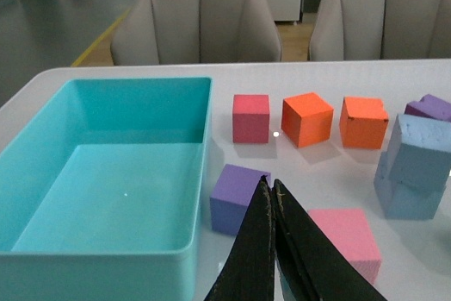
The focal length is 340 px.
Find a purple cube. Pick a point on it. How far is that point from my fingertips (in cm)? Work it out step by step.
Where the fingertips would meet: pixel (259, 178), depth ≈ 10.2 cm
Purple cube: pixel (237, 197), depth ≈ 38.7 cm
Forward = object depth − fingertip depth = 38.7 − 10.2 = 28.5 cm
Right of the fingertips ≈ 0.0 cm
Down from the fingertips ≈ 8.1 cm
Straight-line distance = √(forward² + right² + down²) = √(28.5² + 0.0² + 8.1²) = 29.6 cm
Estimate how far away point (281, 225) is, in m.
0.079
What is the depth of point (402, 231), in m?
0.418
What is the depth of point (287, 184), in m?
0.491
